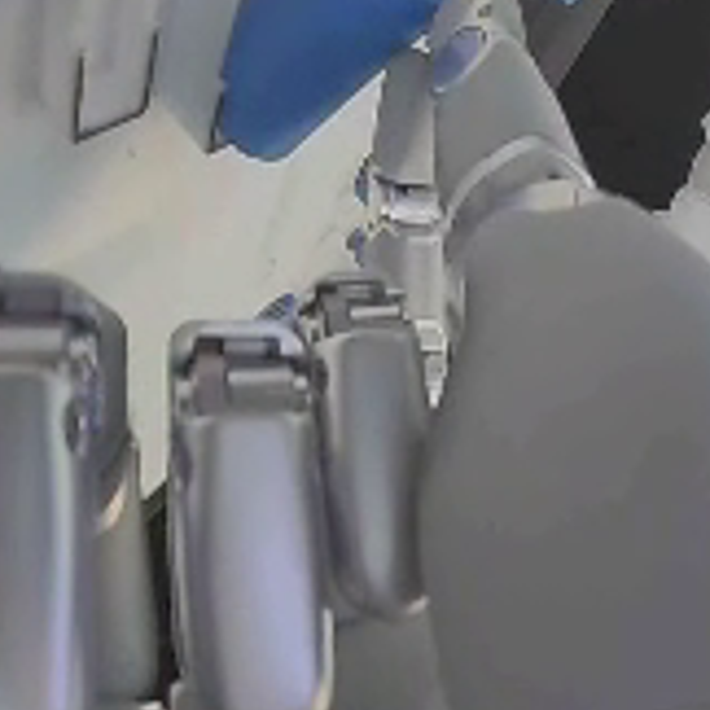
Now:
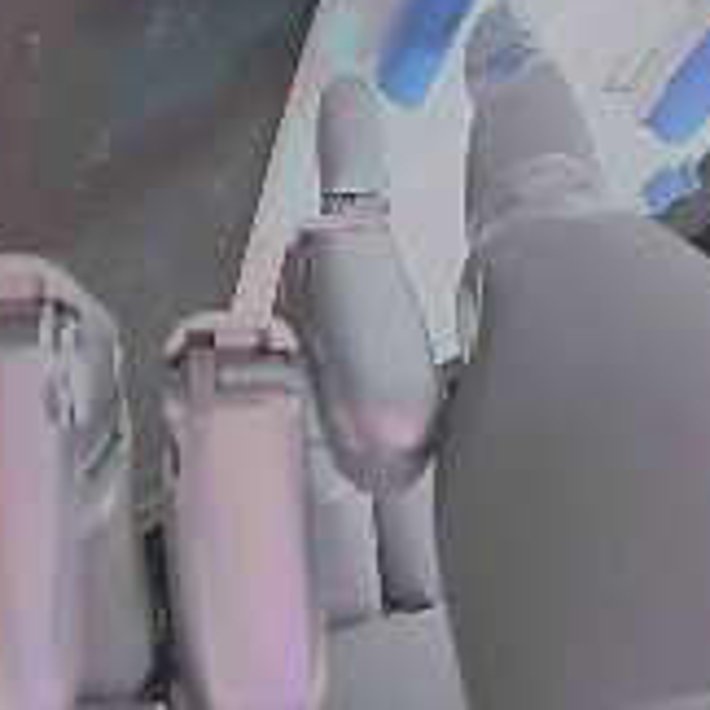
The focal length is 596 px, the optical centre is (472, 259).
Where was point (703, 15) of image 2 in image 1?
out of view
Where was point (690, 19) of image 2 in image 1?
out of view
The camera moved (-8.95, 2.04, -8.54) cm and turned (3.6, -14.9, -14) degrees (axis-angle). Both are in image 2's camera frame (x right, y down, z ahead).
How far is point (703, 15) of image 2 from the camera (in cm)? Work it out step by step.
In image 1: out of view, so can't triangulate
Estimated depth ≈ 20.4 cm
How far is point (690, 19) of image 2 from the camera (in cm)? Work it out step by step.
In image 1: out of view, so can't triangulate
Estimated depth ≈ 20.4 cm
